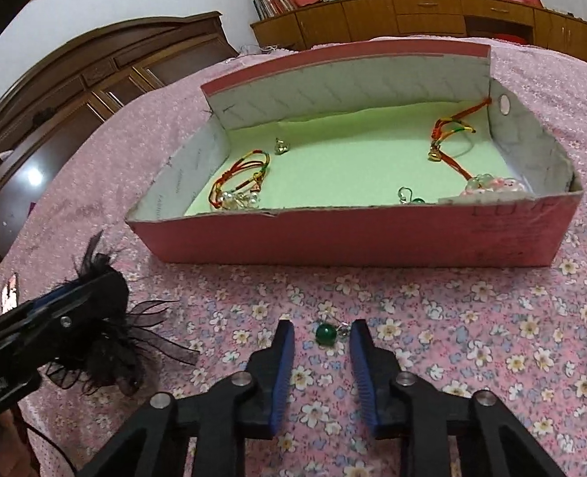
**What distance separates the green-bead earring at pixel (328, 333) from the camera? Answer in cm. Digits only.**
11.6

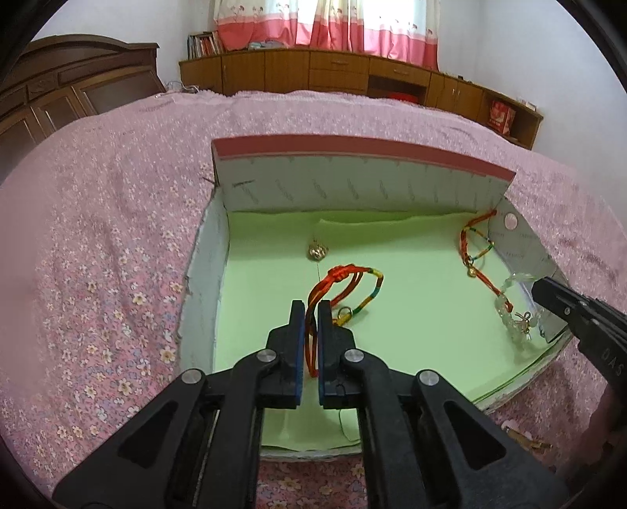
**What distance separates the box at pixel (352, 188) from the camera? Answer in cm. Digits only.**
17.8

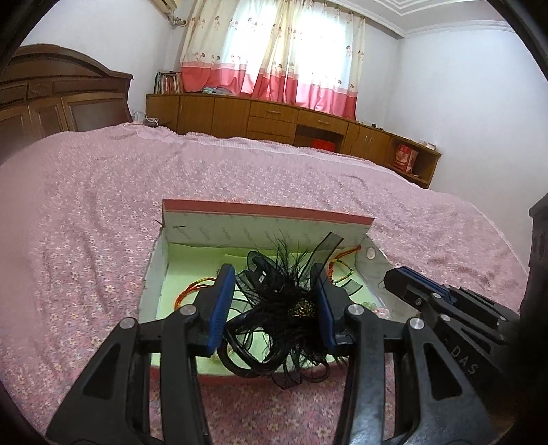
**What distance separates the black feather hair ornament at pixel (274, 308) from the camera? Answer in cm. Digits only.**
10.4

